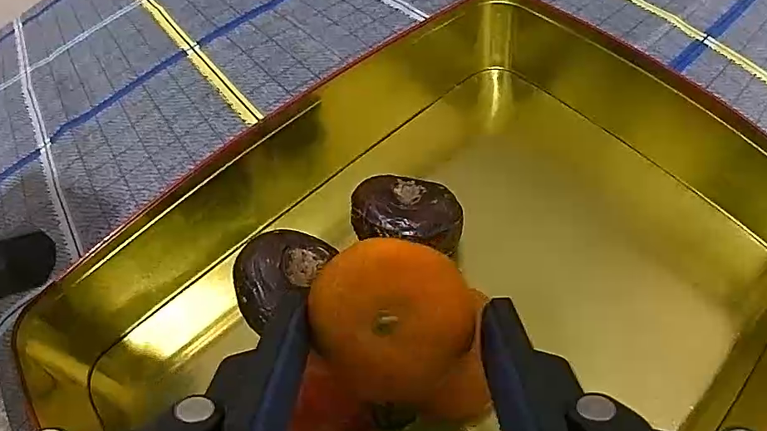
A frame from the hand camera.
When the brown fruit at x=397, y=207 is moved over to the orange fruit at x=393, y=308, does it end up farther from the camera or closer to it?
closer
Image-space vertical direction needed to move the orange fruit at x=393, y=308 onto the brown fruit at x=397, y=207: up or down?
up
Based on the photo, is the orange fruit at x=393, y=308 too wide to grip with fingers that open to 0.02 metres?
yes
